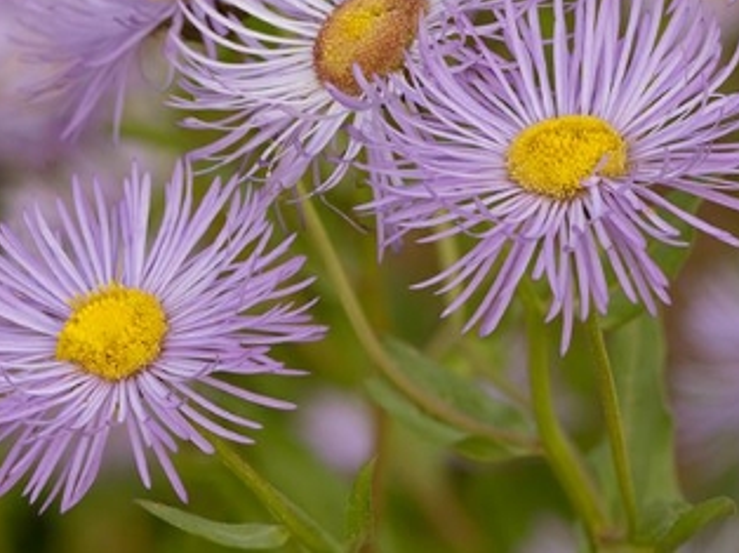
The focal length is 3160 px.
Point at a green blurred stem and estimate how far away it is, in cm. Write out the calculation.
Position in the image: (377, 342)
Endpoints: (297, 184), (523, 450)
Size in pixels = √((523 − 297)² + (450 − 184)²) = 349 px
Actual size ≈ 3.8 cm
Depth = focal length × actual size ÷ size in pixels = 3160 × 3.8 ÷ 349 = 34.4 cm
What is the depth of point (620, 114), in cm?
32.9
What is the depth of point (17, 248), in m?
0.347
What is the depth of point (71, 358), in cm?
33.7
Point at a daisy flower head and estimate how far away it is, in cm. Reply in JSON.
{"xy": [570, 149], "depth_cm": 32.6}
